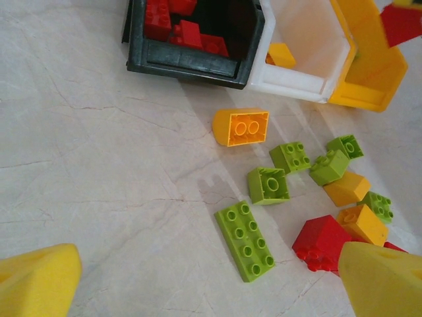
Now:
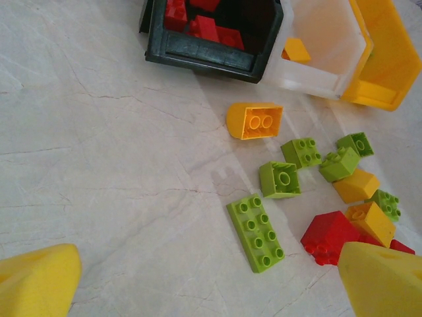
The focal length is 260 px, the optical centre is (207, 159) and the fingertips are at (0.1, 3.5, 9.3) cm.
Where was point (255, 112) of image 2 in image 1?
[241, 118]
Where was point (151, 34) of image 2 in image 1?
[131, 43]
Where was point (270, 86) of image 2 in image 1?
[256, 92]
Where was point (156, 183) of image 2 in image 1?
[141, 194]
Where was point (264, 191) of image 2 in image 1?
[252, 197]
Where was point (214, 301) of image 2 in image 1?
[203, 313]
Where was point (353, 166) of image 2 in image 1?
[343, 169]
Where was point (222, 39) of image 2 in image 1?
[206, 46]
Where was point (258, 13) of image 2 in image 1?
[241, 19]
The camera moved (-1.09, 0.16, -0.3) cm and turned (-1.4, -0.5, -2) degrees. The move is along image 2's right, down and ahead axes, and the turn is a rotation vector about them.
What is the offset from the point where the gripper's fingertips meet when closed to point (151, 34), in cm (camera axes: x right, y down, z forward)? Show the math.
Match in image 1: (131, 43)
Lens distortion: small
With the camera's turn undone = (131, 43) rotated by (1.4, 0.5, 2) degrees = (137, 33)
Disparity in x = 137 − 151 = -14 px
Pixels from centre = 137 − 207 = -70 px
Depth = (focal length × move right − pixels from centre × move ahead) / disparity = (260 × (-1.09) − (-70) × (-0.3)) / (-14) = (-283.4 − 21) / (-14) = -304.4 / (-14) = 21.7 cm
Right of the camera ≈ -4.7 cm
Down from the camera ≈ -10.6 cm
From the fingertips = (right, down, depth) − fingertips = (-4.7, -10.6, 21.7) − (0.1, 3.5, 9.3) = (-4.8, -14.1, 12.4) cm
Would the fingertips close on that exact spot? no
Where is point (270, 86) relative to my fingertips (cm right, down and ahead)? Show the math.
Match in image 1: (256, 92)
Lens distortion: small
With the camera's turn undone = (256, 92) rotated by (1.4, 0.5, 2) degrees = (261, 87)
Disparity in x = 261 − 270 = -9 px, too small to triangulate
Depth by eye ≈ 31.8 cm
Right of the camera = (x − centre x) × depth / focal length = (270 − 207) × 31.8 / 260 = 7.7 cm
Down from the camera = (y − centre y) × depth / focal length = (86 − 159) × 31.8 / 260 = -8.9 cm
From the fingertips = (right, down, depth) − fingertips = (7.7, -8.9, 31.8) − (0.1, 3.5, 9.3) = (7.6, -12.4, 22.5) cm
Would the fingertips close on that exact spot? no
